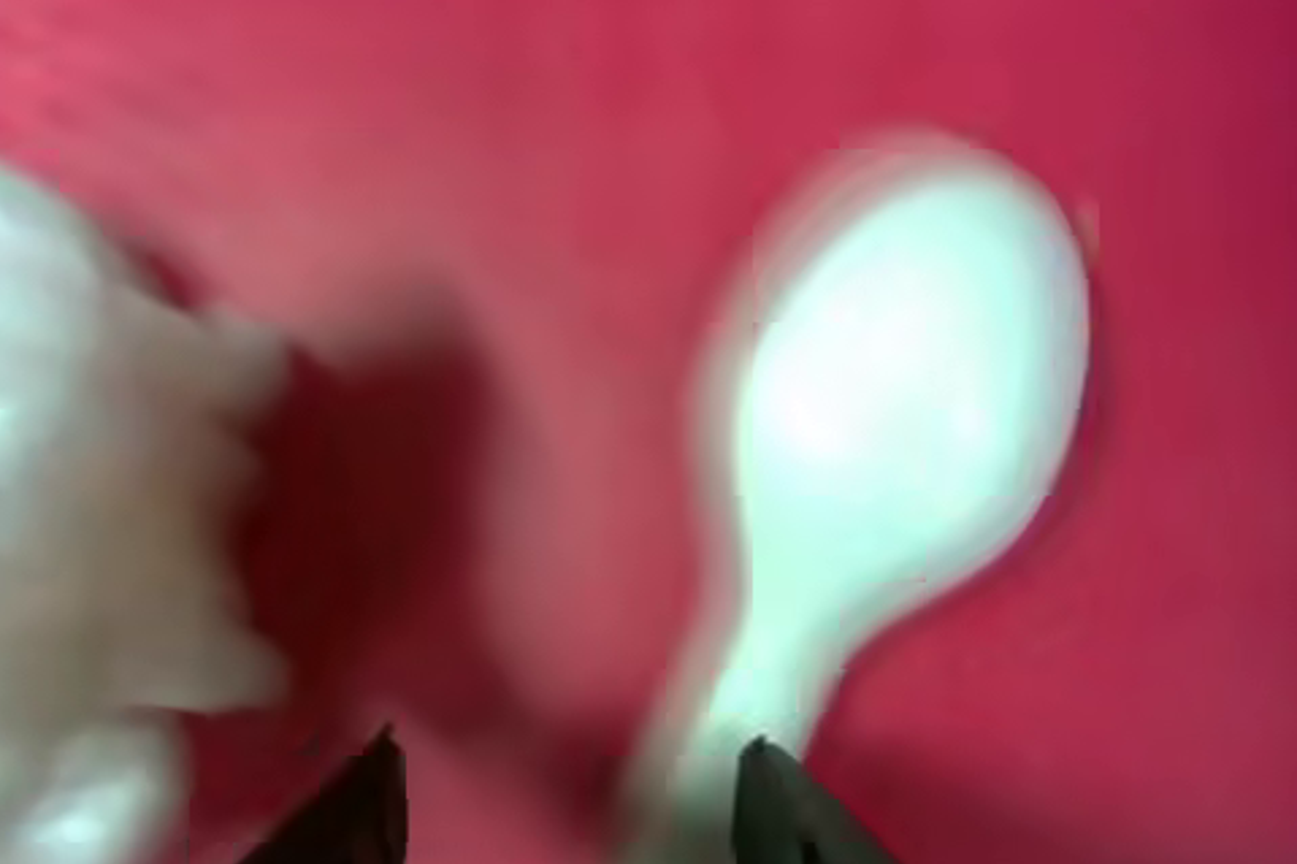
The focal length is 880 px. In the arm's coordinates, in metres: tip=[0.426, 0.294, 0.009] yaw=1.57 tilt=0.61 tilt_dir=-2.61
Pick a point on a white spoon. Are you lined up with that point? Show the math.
White spoon: pixel (892, 413)
Where the gripper would land if lowered straight down: (618, 745)
Gap right in the image: about 0.033 m
Gap up in the image: about 0.041 m
Image right, in the arm's axes = (cos(yaw), sin(yaw)) = (cos(1.57), sin(1.57)) = (0.001, 1.000)
Image up, in the arm's axes = (-sin(yaw), cos(yaw)) = (-1.000, 0.001)
Move = gap right * image right + gap up * image up = 0.033 * (0.001, 1.000) + 0.041 * (-1.000, 0.001) = (-0.041, 0.033) m
New position = tip + move = (0.426, 0.294) + (-0.041, 0.033) = (0.385, 0.327) m
Length of the move = sqrt((-0.041)^2 + 0.033^2) = 0.053 m
Lined up (within 0.02 m)? 0.053 >= 0.02, so no
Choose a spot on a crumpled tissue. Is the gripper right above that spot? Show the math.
Crumpled tissue: pixel (14, 572)
Where the gripper would land if lowered straight down: (618, 745)
Gap right in the image: about -0.062 m
Gap up in the image: about 0.022 m
Image right, in the arm's axes = (cos(yaw), sin(yaw)) = (cos(1.57), sin(1.57)) = (0.001, 1.000)
Image up, in the arm's axes = (-sin(yaw), cos(yaw)) = (-1.000, 0.001)
Move = gap right * image right + gap up * image up = -0.062 * (0.001, 1.000) + 0.022 * (-1.000, 0.001) = (-0.022, -0.062) m
New position = tip + move = (0.426, 0.294) + (-0.022, -0.062) = (0.404, 0.232) m
Length of the move = sqrt((-0.022)^2 + (-0.062)^2) = 0.066 m
Lined up (within 0.02 m)? 0.066 >= 0.02, so no
